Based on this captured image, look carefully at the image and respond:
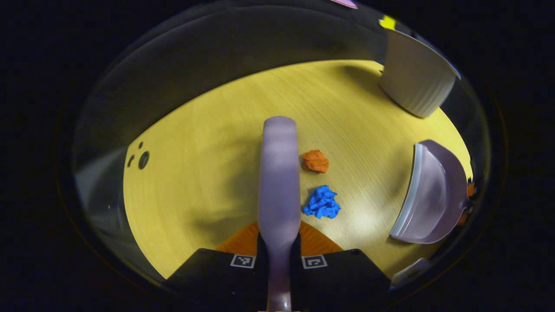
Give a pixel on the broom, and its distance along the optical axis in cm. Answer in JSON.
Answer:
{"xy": [279, 173], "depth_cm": 11.4}

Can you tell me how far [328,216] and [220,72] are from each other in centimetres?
39.1

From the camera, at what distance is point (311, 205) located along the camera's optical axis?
0.157m

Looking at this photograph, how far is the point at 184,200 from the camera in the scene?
0.181 metres

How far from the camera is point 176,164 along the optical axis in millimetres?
212

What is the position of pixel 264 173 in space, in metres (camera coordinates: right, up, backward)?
(-0.011, -0.014, -0.117)

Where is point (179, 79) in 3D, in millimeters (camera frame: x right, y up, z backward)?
(-222, 206, -204)

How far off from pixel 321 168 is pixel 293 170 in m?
0.071

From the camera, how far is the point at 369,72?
300 millimetres

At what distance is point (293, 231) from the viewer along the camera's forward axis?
9.8cm

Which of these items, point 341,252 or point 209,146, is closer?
point 341,252

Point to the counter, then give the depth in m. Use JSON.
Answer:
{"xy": [208, 173], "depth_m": 0.198}

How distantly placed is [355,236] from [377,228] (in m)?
0.039

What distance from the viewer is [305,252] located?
0.253ft

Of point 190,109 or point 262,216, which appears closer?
point 262,216

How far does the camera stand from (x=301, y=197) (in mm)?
172

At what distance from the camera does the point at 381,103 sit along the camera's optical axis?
0.766ft

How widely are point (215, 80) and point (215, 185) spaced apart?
11.21 inches

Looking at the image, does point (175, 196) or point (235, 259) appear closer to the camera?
point (235, 259)
